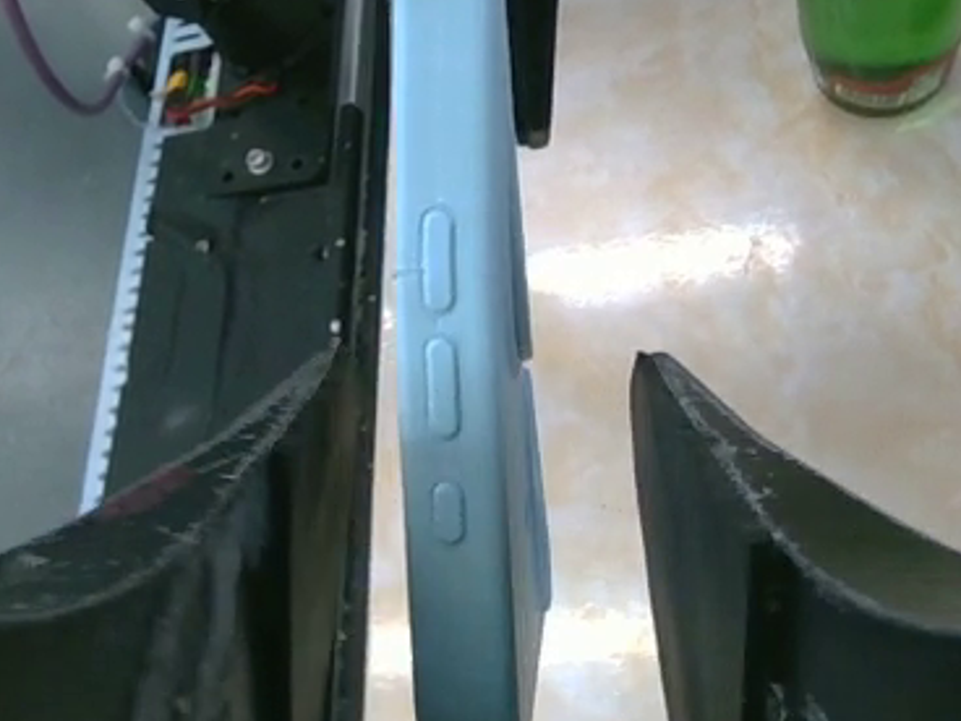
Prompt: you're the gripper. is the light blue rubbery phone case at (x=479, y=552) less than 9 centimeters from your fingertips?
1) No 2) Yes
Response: 2)

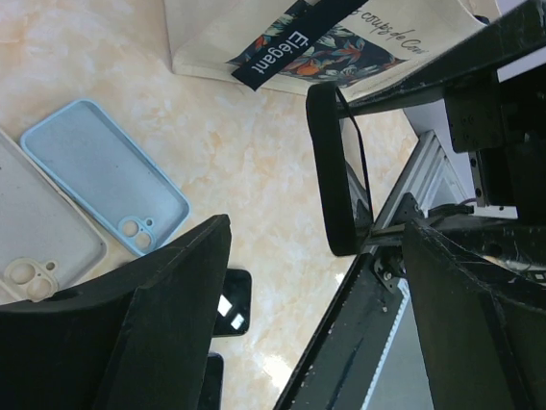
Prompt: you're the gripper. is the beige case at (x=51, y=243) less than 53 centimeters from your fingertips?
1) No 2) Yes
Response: 2)

